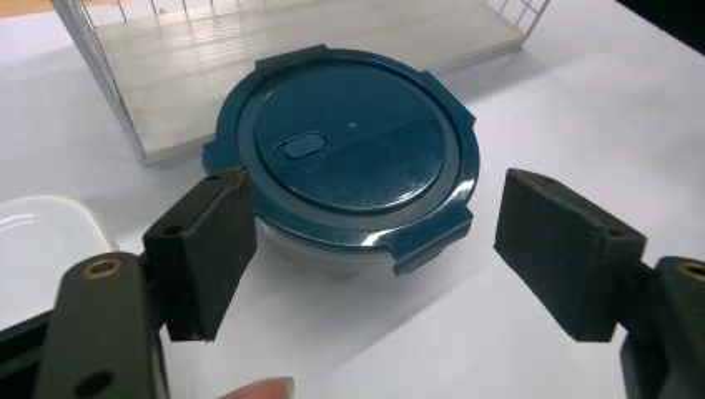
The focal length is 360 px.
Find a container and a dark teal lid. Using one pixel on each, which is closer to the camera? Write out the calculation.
Container: at (170, 50), depth ≈ 29.8 cm
Dark teal lid: at (346, 128), depth ≈ 20.2 cm
Comparison: 20.2 < 29.8
Closer: dark teal lid
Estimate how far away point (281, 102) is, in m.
0.207
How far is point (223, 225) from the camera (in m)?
0.086
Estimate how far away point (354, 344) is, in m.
0.204
